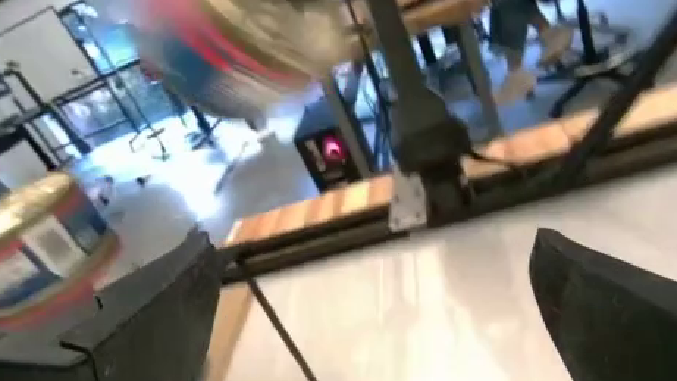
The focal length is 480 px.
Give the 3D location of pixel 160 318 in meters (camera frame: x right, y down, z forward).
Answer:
(-0.029, 0.021, 0.077)

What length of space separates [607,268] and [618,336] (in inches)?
0.47

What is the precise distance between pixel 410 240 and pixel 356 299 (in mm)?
110

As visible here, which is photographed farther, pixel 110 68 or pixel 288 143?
pixel 110 68

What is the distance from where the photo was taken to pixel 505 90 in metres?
2.33

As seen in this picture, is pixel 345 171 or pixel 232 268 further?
pixel 345 171

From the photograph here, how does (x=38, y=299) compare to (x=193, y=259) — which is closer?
(x=193, y=259)

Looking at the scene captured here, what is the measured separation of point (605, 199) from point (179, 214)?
2969 millimetres

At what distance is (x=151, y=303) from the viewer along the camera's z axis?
7.4cm

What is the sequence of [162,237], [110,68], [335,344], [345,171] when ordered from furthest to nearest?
[110,68] → [162,237] → [345,171] → [335,344]

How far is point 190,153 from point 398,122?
3971 mm

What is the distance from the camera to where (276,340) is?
569mm

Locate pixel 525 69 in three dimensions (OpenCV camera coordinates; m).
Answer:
(0.928, -0.601, 2.358)

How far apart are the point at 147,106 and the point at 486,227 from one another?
15.433 ft

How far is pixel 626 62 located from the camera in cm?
229.3

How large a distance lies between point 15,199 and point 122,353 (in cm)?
25.9

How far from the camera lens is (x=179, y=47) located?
0.511 feet

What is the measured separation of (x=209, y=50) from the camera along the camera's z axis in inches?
6.02

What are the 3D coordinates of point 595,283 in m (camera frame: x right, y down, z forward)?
(0.045, 0.016, 0.084)

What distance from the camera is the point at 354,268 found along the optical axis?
2.045 ft

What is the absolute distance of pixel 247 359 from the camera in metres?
0.56

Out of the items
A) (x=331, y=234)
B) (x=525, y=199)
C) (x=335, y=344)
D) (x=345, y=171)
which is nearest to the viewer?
(x=335, y=344)

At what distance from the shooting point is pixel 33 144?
3.69m
